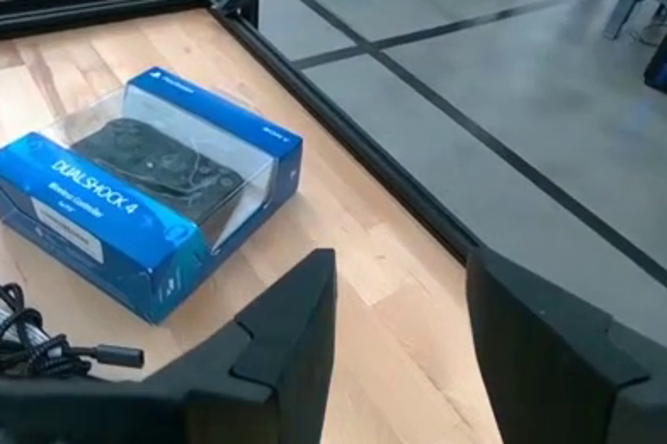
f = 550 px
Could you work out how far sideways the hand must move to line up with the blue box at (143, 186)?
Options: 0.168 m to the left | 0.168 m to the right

0.168 m to the left

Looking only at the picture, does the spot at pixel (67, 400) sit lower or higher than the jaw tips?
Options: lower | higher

lower

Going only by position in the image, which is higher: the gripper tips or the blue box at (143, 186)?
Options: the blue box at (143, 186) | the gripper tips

the blue box at (143, 186)

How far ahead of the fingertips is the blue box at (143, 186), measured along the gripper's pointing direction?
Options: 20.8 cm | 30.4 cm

30.4 cm

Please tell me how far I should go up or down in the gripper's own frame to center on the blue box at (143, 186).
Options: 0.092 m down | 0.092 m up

0.092 m down

